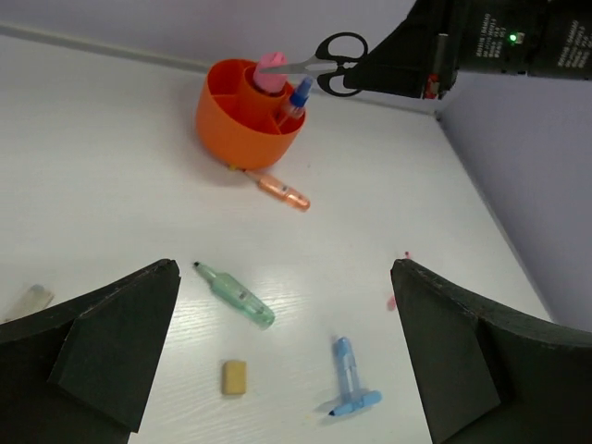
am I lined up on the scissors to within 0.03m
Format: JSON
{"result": false}
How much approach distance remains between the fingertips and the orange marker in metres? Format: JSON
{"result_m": 0.304}
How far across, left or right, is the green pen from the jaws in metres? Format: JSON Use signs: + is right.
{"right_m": -0.080}
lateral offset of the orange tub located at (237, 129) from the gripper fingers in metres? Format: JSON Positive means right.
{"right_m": -0.072}
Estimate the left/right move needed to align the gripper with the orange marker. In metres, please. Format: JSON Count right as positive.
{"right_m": -0.029}
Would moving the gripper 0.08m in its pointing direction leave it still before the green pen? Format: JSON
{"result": true}
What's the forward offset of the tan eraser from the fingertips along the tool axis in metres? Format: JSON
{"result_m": 0.044}
